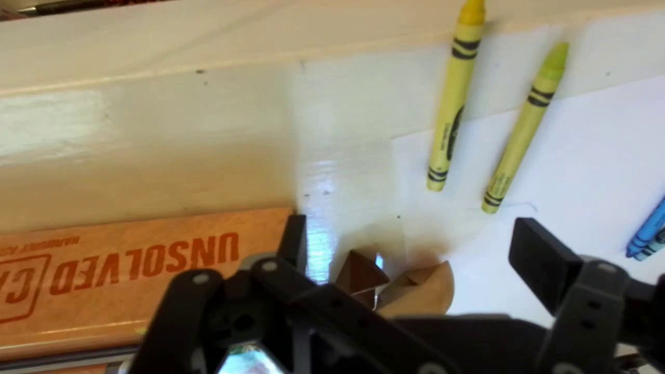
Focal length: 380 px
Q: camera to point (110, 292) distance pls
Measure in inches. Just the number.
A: 5.8
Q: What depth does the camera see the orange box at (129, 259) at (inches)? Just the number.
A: 6.2
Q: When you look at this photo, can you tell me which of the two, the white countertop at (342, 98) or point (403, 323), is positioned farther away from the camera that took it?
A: white countertop at (342, 98)
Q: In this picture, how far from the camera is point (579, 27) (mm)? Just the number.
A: 132
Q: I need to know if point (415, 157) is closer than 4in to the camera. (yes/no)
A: No.
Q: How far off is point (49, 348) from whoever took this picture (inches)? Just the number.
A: 5.7
